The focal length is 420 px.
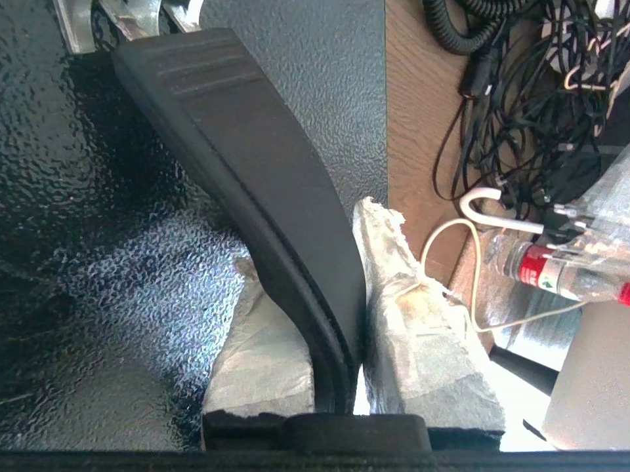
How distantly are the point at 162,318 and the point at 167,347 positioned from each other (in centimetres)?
1.7

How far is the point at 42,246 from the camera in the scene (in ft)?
0.503

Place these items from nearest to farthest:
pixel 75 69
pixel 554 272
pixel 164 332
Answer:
pixel 75 69
pixel 164 332
pixel 554 272

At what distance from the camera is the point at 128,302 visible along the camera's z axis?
185mm

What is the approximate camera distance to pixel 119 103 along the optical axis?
0.512ft

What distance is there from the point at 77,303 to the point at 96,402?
0.053m

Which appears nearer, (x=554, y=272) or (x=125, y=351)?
(x=125, y=351)

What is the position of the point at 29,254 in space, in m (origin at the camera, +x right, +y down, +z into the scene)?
(-0.105, 0.007, 0.151)

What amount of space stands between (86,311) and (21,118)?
0.079m

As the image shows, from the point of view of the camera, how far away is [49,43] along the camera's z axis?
5.38 inches

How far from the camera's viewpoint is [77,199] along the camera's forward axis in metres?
0.157

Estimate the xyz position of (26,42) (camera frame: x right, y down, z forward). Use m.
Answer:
(-0.093, -0.062, 0.133)

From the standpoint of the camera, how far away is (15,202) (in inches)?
5.63

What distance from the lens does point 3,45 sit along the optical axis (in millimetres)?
129

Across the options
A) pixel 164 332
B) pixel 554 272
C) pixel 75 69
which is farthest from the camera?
pixel 554 272

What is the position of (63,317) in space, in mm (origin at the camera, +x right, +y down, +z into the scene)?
(-102, 33, 167)

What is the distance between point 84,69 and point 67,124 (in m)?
0.020

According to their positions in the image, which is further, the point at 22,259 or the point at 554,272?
the point at 554,272

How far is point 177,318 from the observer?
205 mm

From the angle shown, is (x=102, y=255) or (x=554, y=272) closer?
(x=102, y=255)

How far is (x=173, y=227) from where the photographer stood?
0.189 meters

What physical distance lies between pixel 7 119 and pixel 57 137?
16mm

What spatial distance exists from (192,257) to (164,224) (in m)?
0.024
